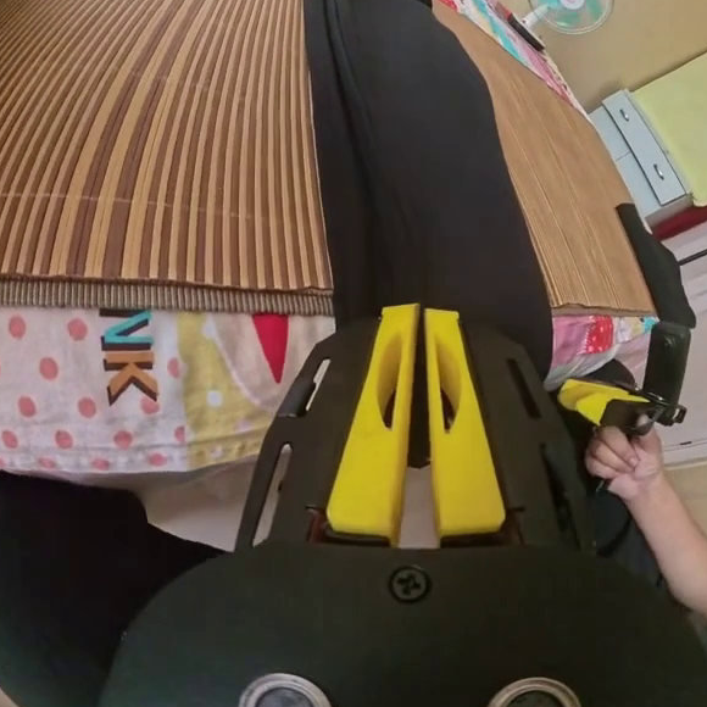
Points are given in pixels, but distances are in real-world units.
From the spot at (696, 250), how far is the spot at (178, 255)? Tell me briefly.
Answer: Close to 286.4 centimeters.
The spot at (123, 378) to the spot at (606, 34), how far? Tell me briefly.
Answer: approx 255.4 centimeters
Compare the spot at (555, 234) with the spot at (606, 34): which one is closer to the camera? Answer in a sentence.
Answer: I'd say the spot at (555, 234).
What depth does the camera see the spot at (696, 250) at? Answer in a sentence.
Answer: I'd estimate 151.6 centimeters.
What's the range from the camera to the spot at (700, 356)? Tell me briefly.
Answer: Approximately 162.5 centimeters.
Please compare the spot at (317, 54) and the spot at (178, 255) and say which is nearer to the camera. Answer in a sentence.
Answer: The spot at (178, 255) is nearer.
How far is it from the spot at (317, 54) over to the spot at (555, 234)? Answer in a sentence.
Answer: I'd say 40.7 centimeters.
